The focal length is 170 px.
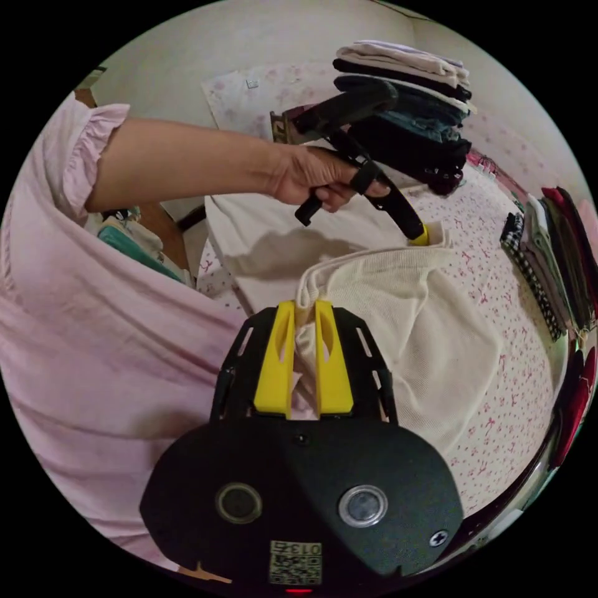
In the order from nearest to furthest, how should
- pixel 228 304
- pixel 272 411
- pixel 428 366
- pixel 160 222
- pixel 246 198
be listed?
pixel 272 411 → pixel 428 366 → pixel 228 304 → pixel 246 198 → pixel 160 222

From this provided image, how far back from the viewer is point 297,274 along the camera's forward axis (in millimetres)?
277

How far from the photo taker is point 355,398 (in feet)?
0.201

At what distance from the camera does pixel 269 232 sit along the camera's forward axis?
319mm

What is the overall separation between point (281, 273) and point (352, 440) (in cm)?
25.8

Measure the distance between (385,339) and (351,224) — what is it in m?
0.227

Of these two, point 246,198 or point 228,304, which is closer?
point 228,304

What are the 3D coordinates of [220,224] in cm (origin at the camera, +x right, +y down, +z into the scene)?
(-17.6, -17.4, 33.9)

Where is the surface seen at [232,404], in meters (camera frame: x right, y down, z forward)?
(-0.027, 0.039, 0.059)

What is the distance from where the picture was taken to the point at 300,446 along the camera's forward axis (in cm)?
4.2

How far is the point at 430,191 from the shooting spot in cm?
35.4

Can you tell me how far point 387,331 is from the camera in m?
0.221

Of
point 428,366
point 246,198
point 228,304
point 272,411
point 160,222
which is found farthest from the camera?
point 160,222

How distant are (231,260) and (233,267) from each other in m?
0.019

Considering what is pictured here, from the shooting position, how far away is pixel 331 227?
0.312m

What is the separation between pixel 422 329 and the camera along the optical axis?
0.220m

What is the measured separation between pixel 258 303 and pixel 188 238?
2.077m

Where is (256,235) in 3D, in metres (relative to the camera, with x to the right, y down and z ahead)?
(-0.085, -0.132, 0.319)

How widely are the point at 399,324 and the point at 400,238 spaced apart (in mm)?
184

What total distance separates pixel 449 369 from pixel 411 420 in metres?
0.096

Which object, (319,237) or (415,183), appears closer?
(319,237)

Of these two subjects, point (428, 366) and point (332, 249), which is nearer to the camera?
point (428, 366)

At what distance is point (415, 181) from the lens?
0.373 m
